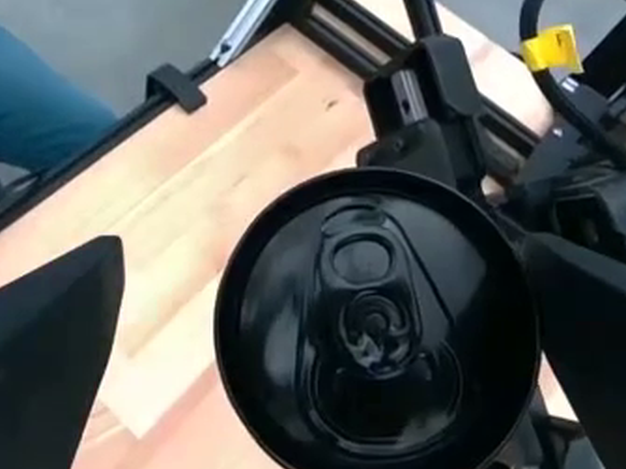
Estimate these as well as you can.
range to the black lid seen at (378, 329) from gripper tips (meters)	0.015
